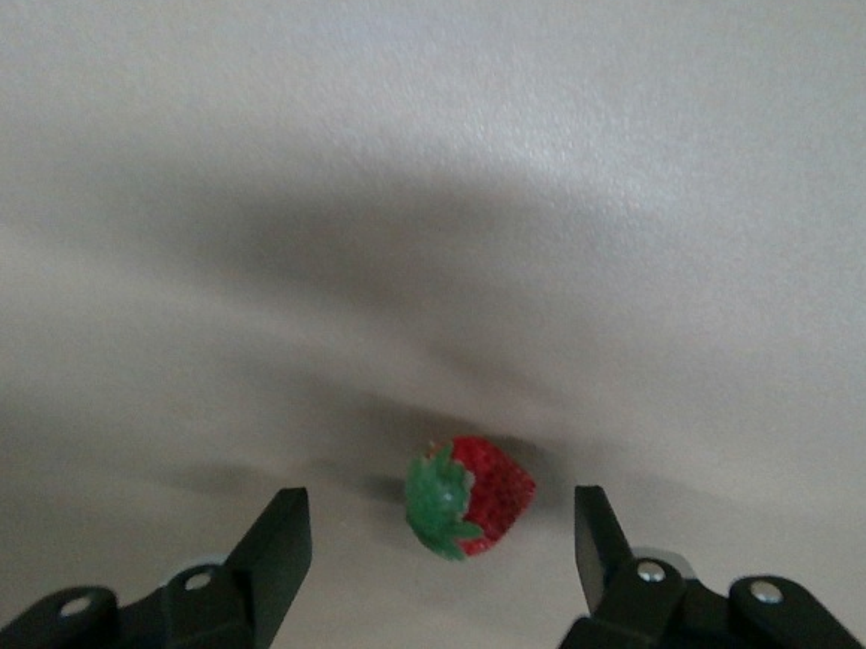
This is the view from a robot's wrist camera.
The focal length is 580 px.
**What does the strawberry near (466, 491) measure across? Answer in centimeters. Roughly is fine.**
3 cm

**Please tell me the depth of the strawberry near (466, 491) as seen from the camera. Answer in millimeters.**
149 mm

